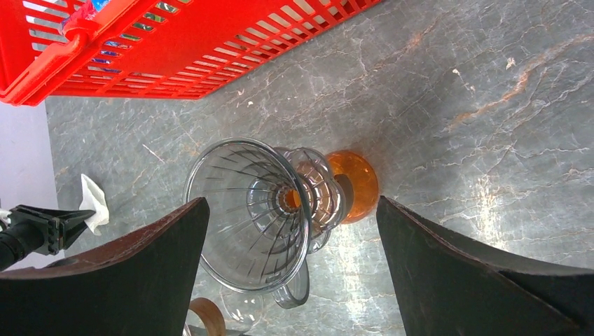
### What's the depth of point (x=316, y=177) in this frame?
25.9 centimetres

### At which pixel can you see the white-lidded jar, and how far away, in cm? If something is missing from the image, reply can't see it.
can't see it

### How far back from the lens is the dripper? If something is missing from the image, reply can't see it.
24.4 centimetres

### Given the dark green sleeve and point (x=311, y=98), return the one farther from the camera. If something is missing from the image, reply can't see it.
can't see it

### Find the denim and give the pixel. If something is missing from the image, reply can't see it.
can't see it

